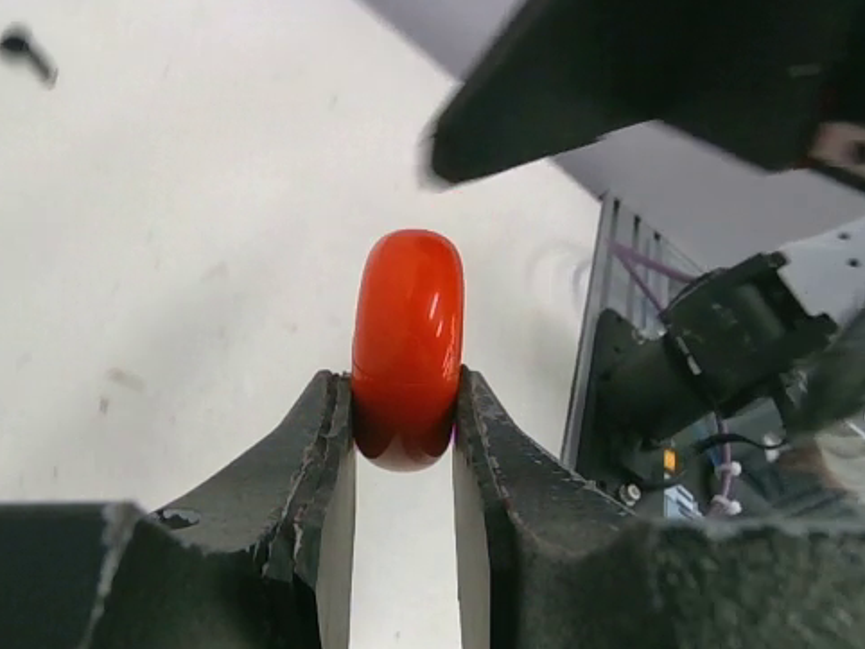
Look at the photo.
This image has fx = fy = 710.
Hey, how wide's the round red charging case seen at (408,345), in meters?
About 0.020 meters, judging by the image.
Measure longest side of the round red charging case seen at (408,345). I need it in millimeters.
I'd put the round red charging case seen at (408,345) at 47 millimeters.
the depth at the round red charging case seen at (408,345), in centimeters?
12.5 centimeters, roughly.
